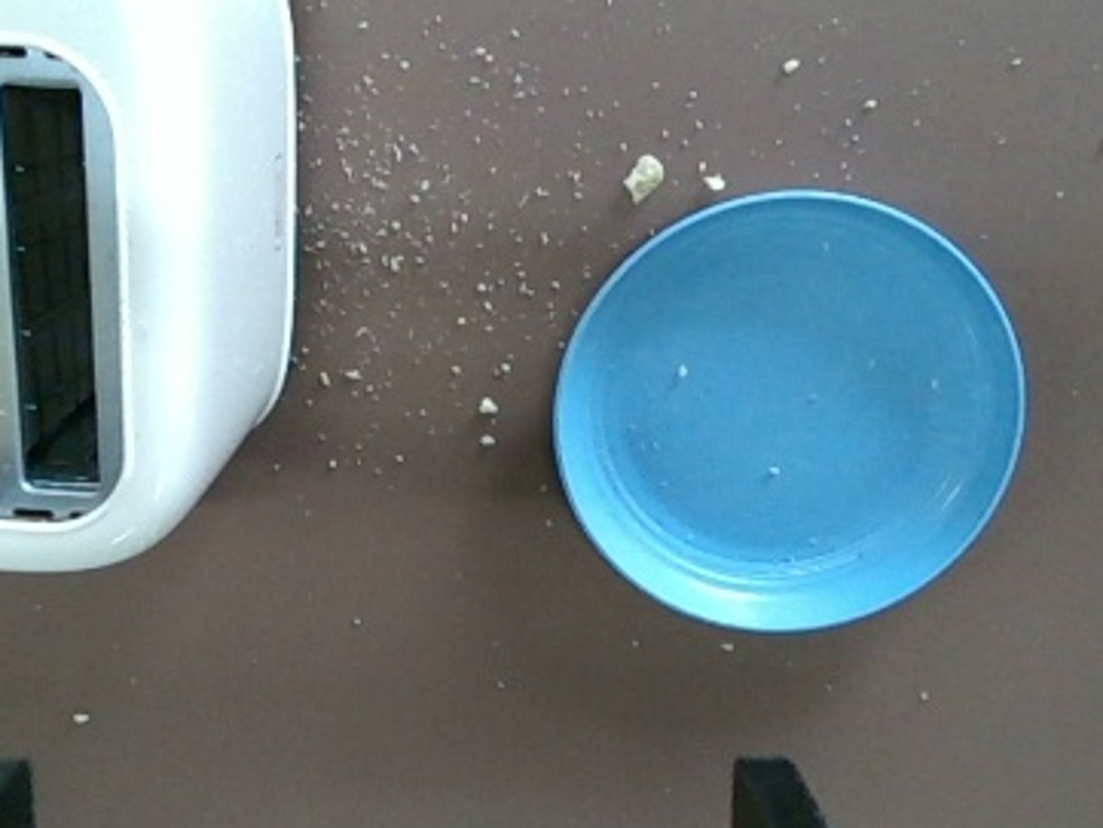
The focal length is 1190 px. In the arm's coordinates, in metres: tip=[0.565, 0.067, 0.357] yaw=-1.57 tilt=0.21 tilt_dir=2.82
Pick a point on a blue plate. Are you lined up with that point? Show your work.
Blue plate: at (789, 401)
Where the gripper would land: (493, 241)
Offset right in the picture: about 0.129 m
Offset up in the picture: about -0.071 m
Picture right, in the arm's axes = (cos(yaw), sin(yaw)) = (cos(-1.57), sin(-1.57)) = (0.001, -1.000)
Picture up, in the arm's axes = (-sin(yaw), cos(yaw)) = (1.000, 0.001)
Move = offset right * picture right + offset up * picture up = 0.129 * (0.001, -1.000) + (-0.071) * (1.000, 0.001) = (-0.071, -0.129) m
Goal = tip + move = (0.565, 0.067) + (-0.071, -0.129) = (0.494, -0.062) m
Distance to move = sqrt((-0.071)^2 + (-0.129)^2) = 0.147 m
Lined up (within 0.02 m)? 0.147 >= 0.02, so no
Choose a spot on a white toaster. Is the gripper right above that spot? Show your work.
White toaster: at (96, 19)
Where the gripper would land: (493, 241)
Offset right in the picture: about -0.106 m
Offset up in the picture: about 0.099 m
Picture right, in the arm's axes = (cos(yaw), sin(yaw)) = (cos(-1.57), sin(-1.57)) = (0.001, -1.000)
Picture up, in the arm's axes = (-sin(yaw), cos(yaw)) = (1.000, 0.001)
Move = offset right * picture right + offset up * picture up = -0.106 * (0.001, -1.000) + 0.099 * (1.000, 0.001) = (0.099, 0.106) m
Goal = tip + move = (0.565, 0.067) + (0.099, 0.106) = (0.664, 0.173) m
Distance to move = sqrt(0.099^2 + 0.106^2) = 0.145 m
Lined up (within 0.02 m)? 0.145 >= 0.02, so no
